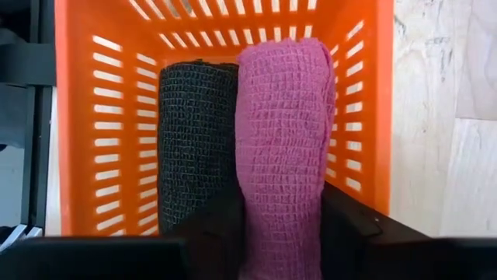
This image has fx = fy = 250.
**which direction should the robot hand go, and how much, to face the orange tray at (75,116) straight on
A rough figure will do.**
3 in to the left; 1 in up

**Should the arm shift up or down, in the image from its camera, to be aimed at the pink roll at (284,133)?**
up

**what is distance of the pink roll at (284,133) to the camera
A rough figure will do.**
approximately 3 in

